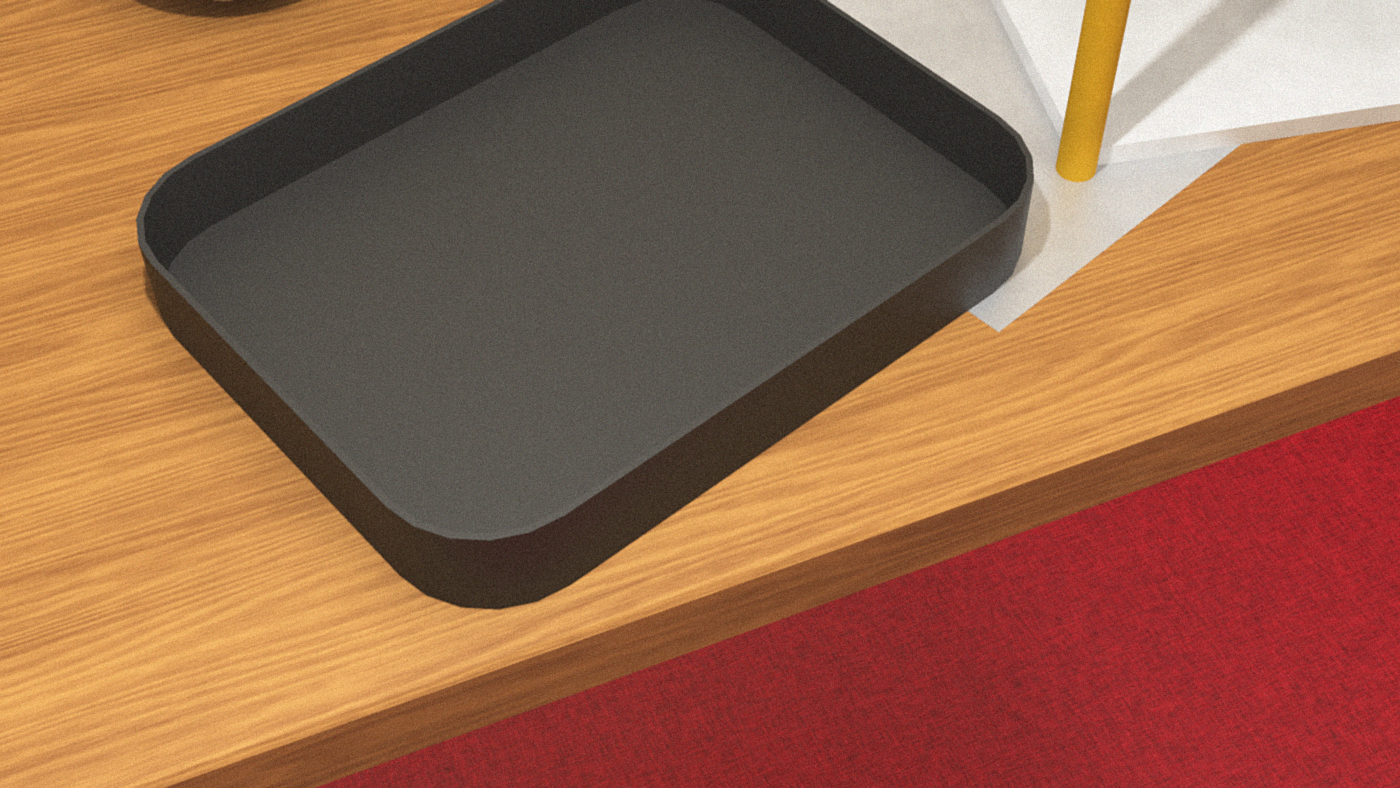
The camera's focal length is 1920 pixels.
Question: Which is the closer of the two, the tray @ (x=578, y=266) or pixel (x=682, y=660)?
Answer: I'd say the tray @ (x=578, y=266).

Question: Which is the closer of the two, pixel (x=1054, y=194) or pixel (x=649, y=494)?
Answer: I'd say pixel (x=649, y=494).

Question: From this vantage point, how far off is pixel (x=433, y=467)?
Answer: Estimated at 56.6 cm.

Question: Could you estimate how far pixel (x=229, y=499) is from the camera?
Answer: 56.3 cm, roughly.

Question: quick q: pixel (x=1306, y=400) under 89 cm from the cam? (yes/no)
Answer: Yes.

